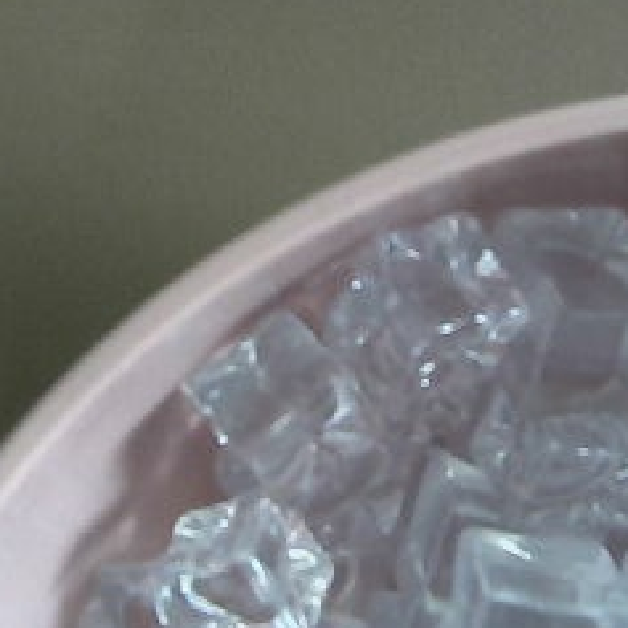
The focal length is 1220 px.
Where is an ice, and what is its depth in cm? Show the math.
Pixel: (245, 584)
Edges: (159, 617), (328, 554)
Apparent size = sqrt((328 - 159)^2 + (617 - 554)^2) = 180 px
Physical size ≈ 2.5 cm
Depth = focal length * physical size / apparent size = 1220 * 2.5 / 180 = 16.9 cm
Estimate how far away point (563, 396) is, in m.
0.173
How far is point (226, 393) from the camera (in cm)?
17.0
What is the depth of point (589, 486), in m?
0.174
